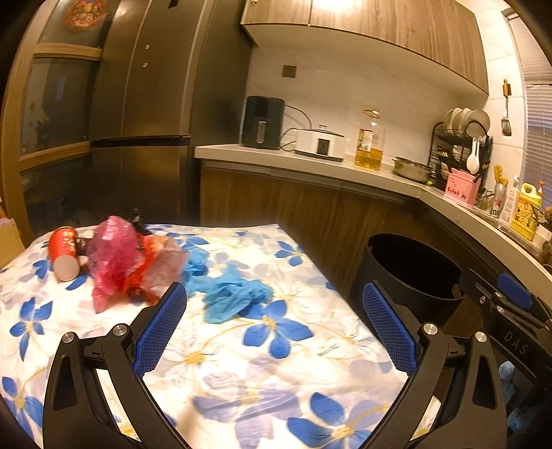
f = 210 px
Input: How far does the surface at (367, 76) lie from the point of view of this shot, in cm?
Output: 104.5 centimetres.
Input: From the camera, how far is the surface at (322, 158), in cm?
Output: 99.8 centimetres.
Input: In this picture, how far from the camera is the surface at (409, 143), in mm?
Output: 1148 millimetres.
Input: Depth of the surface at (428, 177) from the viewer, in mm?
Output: 998 millimetres.
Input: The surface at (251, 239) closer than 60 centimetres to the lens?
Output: Yes.
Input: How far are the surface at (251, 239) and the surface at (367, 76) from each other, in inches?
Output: 52.3 inches.
